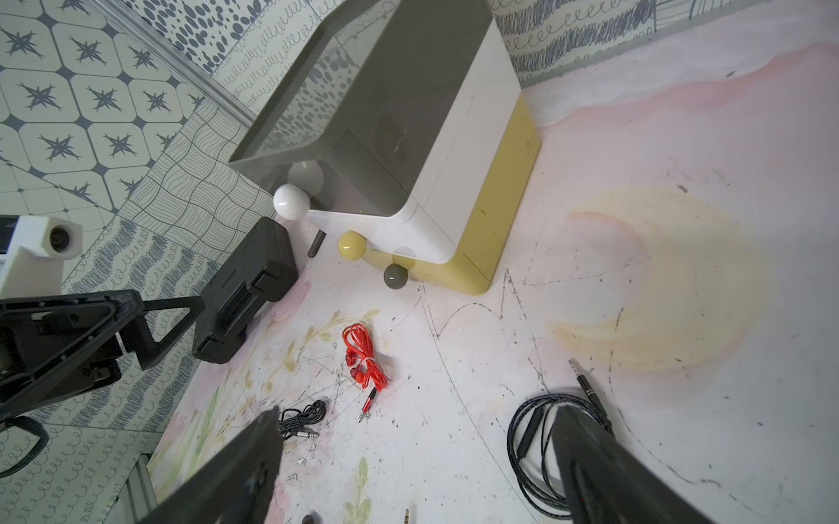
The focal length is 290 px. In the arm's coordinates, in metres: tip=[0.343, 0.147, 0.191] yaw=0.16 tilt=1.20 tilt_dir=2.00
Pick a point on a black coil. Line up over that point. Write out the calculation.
Black coil: pixel (535, 453)
Going straight down, the gripper lands at: (553, 465)
Offset right in the picture: about -0.011 m
Offset up in the picture: about 0.007 m
Picture right, in the arm's axes = (cos(yaw), sin(yaw)) = (cos(0.16), sin(0.16)) = (0.987, 0.159)
Picture up, in the arm's axes = (-sin(yaw), cos(yaw)) = (-0.159, 0.987)
Move = offset right * picture right + offset up * picture up = -0.011 * (0.987, 0.159) + 0.007 * (-0.159, 0.987) = (-0.012, 0.005) m
Target = tip + move = (0.343, 0.147) + (-0.012, 0.005) = (0.331, 0.152) m
Length of the move = sqrt((-0.012)^2 + 0.005^2) = 0.013 m
Lined up to begin with (within 0.02 m)? 0.013 < 0.02, so yes
